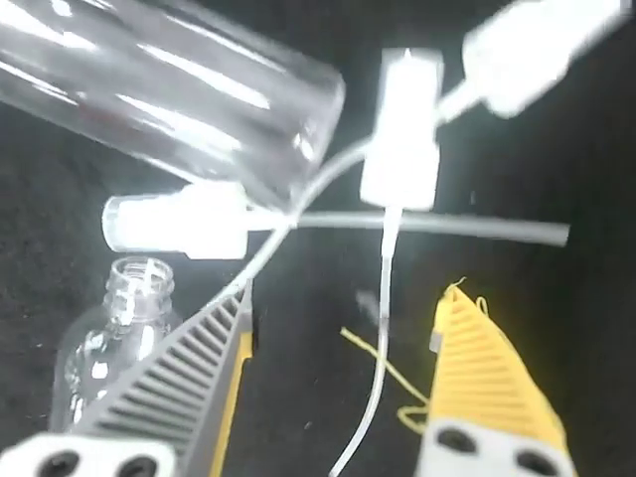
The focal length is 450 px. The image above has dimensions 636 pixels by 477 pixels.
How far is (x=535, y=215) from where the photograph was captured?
15.1 cm

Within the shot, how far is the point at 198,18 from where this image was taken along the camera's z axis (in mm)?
132

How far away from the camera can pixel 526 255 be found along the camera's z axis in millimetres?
156

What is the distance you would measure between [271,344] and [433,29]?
117 mm

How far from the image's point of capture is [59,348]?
6.45 inches

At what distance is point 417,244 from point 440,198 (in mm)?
18

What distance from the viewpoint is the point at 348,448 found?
0.182 metres

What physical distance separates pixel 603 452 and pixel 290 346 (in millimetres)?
136

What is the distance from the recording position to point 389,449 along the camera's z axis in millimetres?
182

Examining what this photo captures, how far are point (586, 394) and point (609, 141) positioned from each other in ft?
0.315

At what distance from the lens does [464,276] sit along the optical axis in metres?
0.158

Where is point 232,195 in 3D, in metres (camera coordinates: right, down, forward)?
(-0.022, -0.012, 0.135)

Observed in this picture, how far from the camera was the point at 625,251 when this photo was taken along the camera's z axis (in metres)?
0.155

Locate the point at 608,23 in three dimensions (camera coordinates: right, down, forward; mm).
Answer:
(89, -62, 131)

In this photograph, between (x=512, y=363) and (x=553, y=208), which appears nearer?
(x=512, y=363)

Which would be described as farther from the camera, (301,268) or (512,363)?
(301,268)

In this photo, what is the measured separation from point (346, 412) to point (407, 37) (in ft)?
0.444

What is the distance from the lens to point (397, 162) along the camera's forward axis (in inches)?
5.24

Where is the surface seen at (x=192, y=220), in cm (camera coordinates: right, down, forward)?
(-3.5, -0.4, 13.8)

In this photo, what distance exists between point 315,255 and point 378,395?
0.062m

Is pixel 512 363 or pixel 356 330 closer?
pixel 512 363
